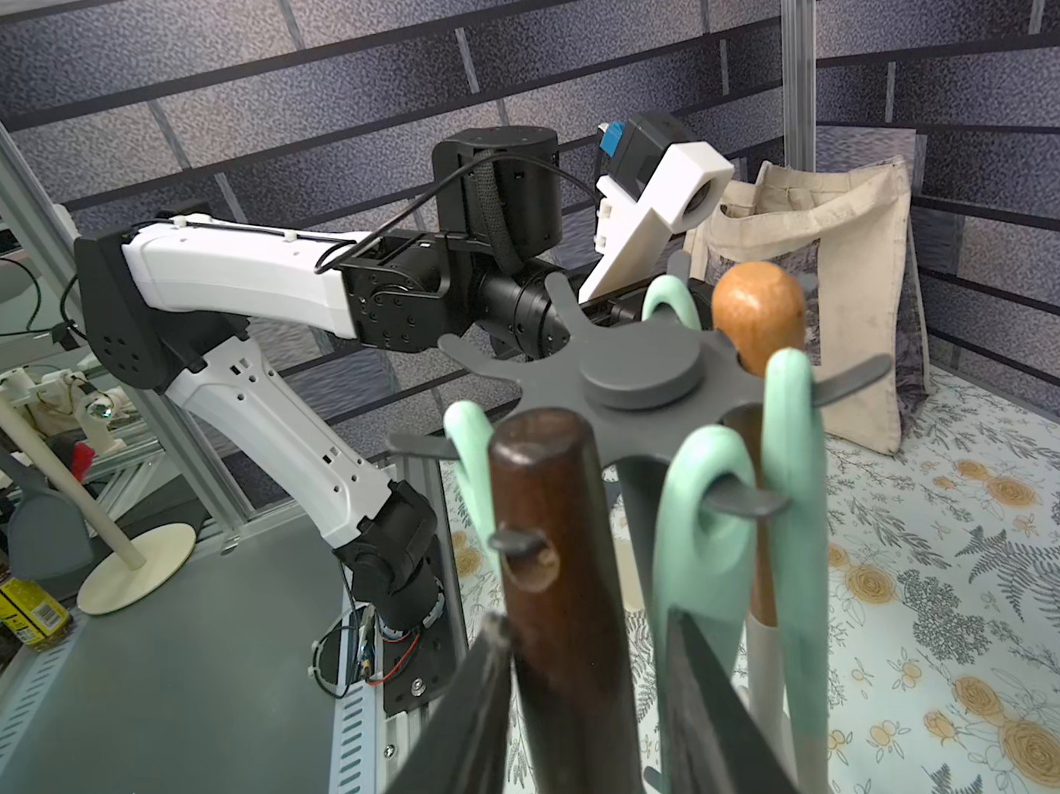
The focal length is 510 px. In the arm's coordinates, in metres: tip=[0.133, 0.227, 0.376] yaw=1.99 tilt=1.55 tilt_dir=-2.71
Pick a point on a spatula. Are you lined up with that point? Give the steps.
Spatula: pixel (548, 522)
Going straight down, the gripper lands at: (584, 641)
Error right in the picture ≈ 0.000 m
Error up in the picture ≈ -0.002 m
Picture right, in the arm's axes = (cos(yaw), sin(yaw)) = (cos(1.99), sin(1.99)) = (-0.407, 0.913)
Picture up, in the arm's axes = (-sin(yaw), cos(yaw)) = (-0.913, -0.407)
Move = error right * picture right + error up * picture up = 0.000 * (-0.407, 0.913) + (-0.002) * (-0.913, -0.407) = (0.002, 0.001) m
Target = tip + move = (0.133, 0.227) + (0.002, 0.001) = (0.135, 0.228) m
Distance to move = sqrt(0.002^2 + 0.001^2) = 0.002 m
Lined up (within 0.02 m)? 0.002 < 0.02, so yes
